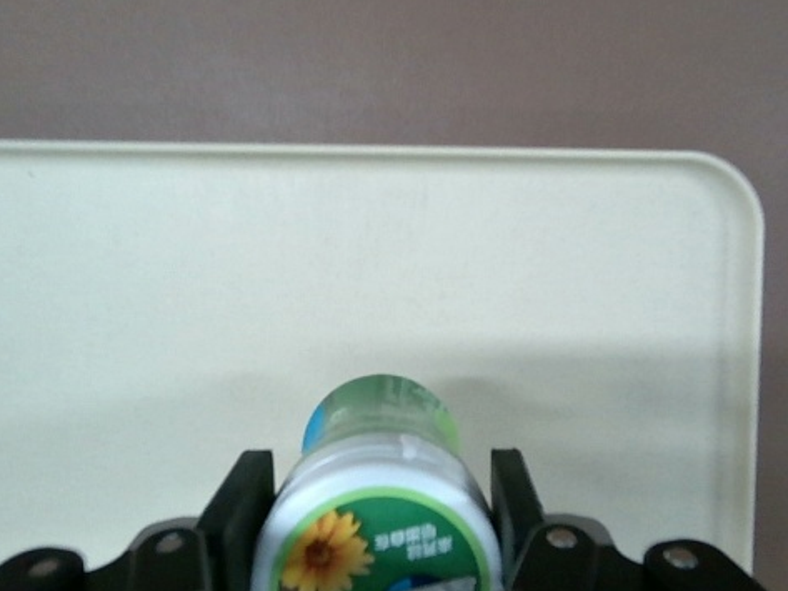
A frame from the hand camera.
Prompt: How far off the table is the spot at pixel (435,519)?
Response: The spot at pixel (435,519) is 16.6 cm above the table.

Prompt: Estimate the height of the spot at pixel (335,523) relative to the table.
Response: The spot at pixel (335,523) is 16.8 cm above the table.

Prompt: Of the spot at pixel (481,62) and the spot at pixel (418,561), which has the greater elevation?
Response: Of the spot at pixel (481,62) and the spot at pixel (418,561), the spot at pixel (418,561) is higher.

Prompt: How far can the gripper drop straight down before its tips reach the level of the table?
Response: The tool tip's height over the table is 14.3 cm.

